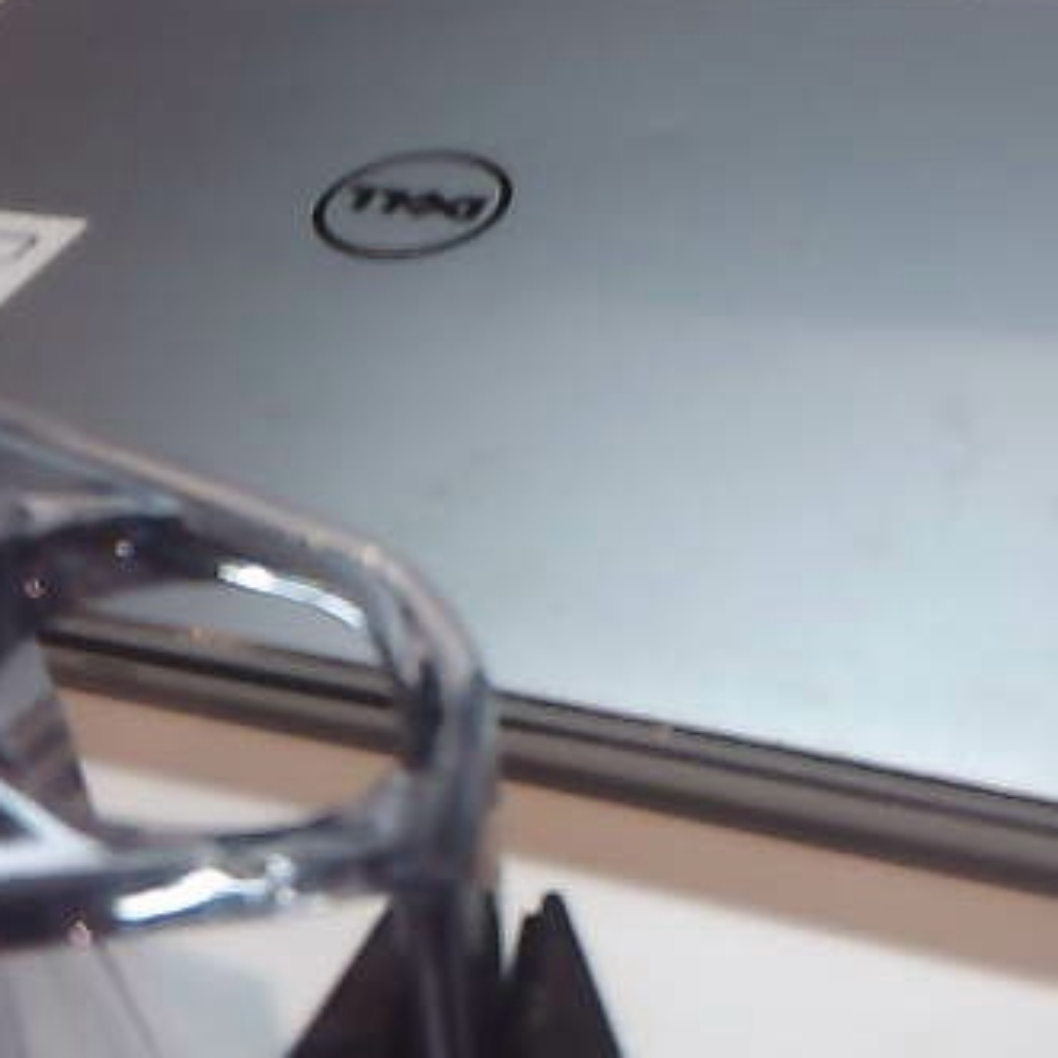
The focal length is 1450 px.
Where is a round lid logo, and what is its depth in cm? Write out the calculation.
Location: (410, 202)
Edge pixels: (313, 217), (510, 192)
Size in pixels = sqrt((510 - 313)^2 + (217 - 192)^2) = 199 px
True size: about 3.9 cm
Depth = focal length * true size / size in pixels = 1450 * 3.9 / 199 = 28.4 cm
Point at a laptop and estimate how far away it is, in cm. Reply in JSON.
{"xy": [800, 353], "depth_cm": 23.9}
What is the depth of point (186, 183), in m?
0.30
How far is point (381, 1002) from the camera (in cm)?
8.4
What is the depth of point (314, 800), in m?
0.20
